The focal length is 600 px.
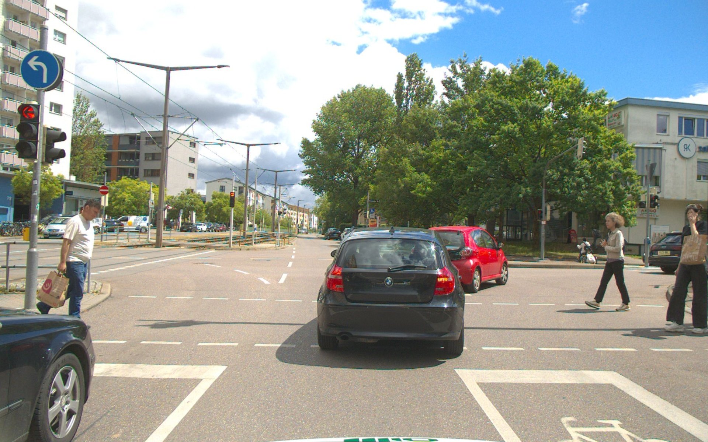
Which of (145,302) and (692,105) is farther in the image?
(692,105)

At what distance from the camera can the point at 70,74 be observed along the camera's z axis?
9.41 meters

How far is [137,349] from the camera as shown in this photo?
684 centimetres

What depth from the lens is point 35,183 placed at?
156 feet

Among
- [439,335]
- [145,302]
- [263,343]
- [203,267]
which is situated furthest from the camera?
[203,267]

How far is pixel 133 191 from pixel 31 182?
22.9 meters

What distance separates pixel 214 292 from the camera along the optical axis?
483 inches

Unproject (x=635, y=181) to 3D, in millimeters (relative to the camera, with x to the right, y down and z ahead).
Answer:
(16776, -2094, 36187)

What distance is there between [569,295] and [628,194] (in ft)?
107

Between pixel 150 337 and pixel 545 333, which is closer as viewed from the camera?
pixel 150 337

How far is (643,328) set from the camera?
8801 mm

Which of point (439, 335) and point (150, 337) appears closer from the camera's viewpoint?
point (439, 335)

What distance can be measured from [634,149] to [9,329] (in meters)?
41.4

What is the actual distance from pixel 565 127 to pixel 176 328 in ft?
114

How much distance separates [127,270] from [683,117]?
40781mm

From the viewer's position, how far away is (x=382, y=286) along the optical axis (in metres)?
6.33

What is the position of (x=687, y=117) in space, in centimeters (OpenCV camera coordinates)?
(2396, -697, 4348)

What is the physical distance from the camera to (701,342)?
779 cm

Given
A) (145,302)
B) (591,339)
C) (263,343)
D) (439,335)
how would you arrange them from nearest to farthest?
(439,335)
(263,343)
(591,339)
(145,302)

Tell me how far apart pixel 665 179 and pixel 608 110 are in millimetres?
8148

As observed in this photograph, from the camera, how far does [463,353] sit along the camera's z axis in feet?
22.1

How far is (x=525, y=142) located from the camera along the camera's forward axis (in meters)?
38.0

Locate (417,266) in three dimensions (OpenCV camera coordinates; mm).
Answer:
(615, 501, 6325)
